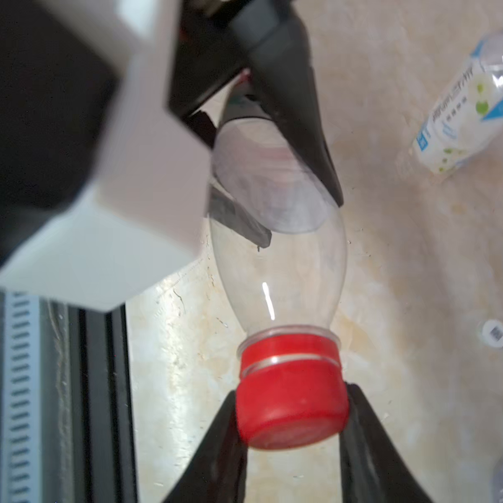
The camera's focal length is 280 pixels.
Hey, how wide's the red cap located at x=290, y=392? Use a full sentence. For the red cap located at x=290, y=392, the width is 3.0 cm.
